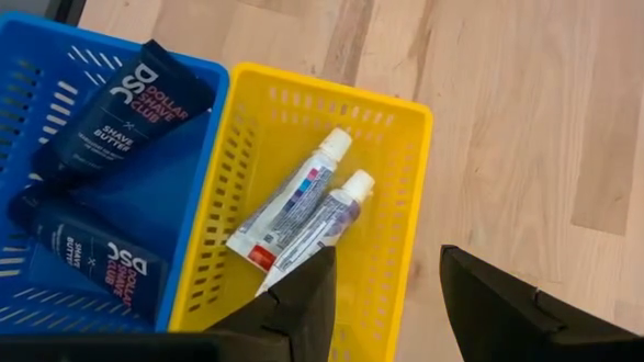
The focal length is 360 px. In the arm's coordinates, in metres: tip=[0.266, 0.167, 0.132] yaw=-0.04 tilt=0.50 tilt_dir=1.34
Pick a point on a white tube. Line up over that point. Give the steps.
White tube: pixel (267, 232)
Spot straight below the gripper: (348, 252)
Offset right in the image ≈ -0.053 m
Offset up in the image ≈ 0.013 m
Image right, in the arm's axes = (cos(yaw), sin(yaw)) = (cos(-0.04), sin(-0.04)) = (0.999, -0.040)
Image up, in the arm's axes = (-sin(yaw), cos(yaw)) = (0.040, 0.999)
Move = offset right × image right + offset up × image up = -0.053 × (0.999, -0.040) + 0.013 × (0.040, 0.999) = (-0.052, 0.015) m
Goal = tip + move = (0.266, 0.167) + (-0.052, 0.015) = (0.214, 0.182) m
Length of the move = √((-0.052)² + 0.015²) = 0.054 m
Lined up already (within 0.02 m)? 0.054 ≥ 0.02, so no
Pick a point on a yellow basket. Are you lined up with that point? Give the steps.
Yellow basket: pixel (286, 108)
Spot straight below the gripper: (348, 252)
Offset right in the image ≈ -0.042 m
Offset up in the image ≈ 0.088 m
Image right, in the arm's axes = (cos(yaw), sin(yaw)) = (cos(-0.04), sin(-0.04)) = (0.999, -0.040)
Image up, in the arm's axes = (-sin(yaw), cos(yaw)) = (0.040, 0.999)
Move = offset right × image right + offset up × image up = -0.042 × (0.999, -0.040) + 0.088 × (0.040, 0.999) = (-0.038, 0.090) m
Goal = tip + move = (0.266, 0.167) + (-0.038, 0.090) = (0.228, 0.257) m
Length of the move = √((-0.038)² + 0.090²) = 0.098 m
Lined up (within 0.02 m)? 0.098 ≥ 0.02, so no
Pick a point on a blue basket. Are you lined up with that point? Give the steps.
Blue basket: pixel (61, 59)
Spot straight below the gripper: (348, 252)
Offset right in the image ≈ -0.163 m
Offset up in the image ≈ 0.106 m
Image right, in the arm's axes = (cos(yaw), sin(yaw)) = (cos(-0.04), sin(-0.04)) = (0.999, -0.040)
Image up, in the arm's axes = (-sin(yaw), cos(yaw)) = (0.040, 0.999)
Move = offset right × image right + offset up × image up = -0.163 × (0.999, -0.040) + 0.106 × (0.040, 0.999) = (-0.159, 0.112) m
Goal = tip + move = (0.266, 0.167) + (-0.159, 0.112) = (0.107, 0.279) m
Length of the move = √((-0.159)² + 0.112²) = 0.194 m
Lined up (within 0.02 m)? 0.194 ≥ 0.02, so no
